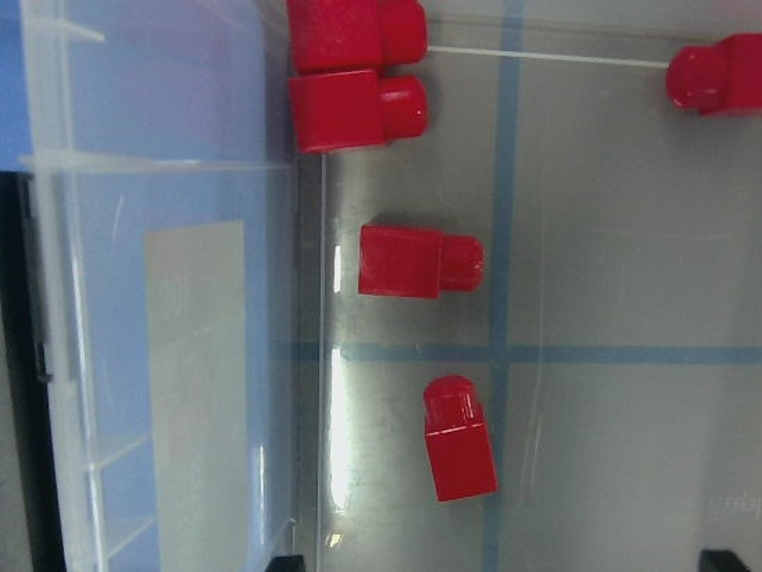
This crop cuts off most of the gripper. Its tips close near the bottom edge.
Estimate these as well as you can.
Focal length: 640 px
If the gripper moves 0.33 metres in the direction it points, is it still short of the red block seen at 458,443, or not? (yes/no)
no
